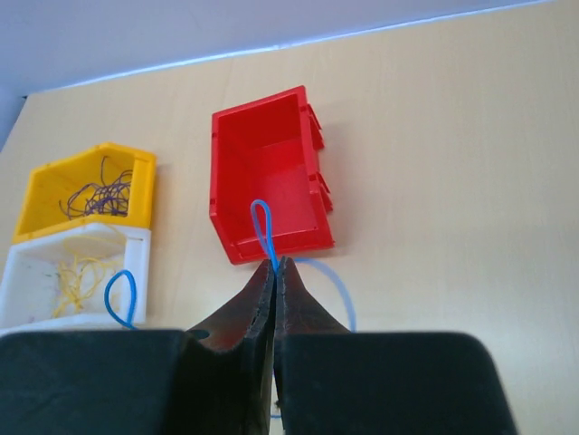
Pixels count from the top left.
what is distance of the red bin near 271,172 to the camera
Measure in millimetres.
465 millimetres
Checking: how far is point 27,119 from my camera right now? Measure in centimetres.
72.0 centimetres
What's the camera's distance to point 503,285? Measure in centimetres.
33.2 centimetres
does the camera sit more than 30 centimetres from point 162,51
Yes
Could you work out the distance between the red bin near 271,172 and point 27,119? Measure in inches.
23.2 inches
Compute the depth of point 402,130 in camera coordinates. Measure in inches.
16.9 inches
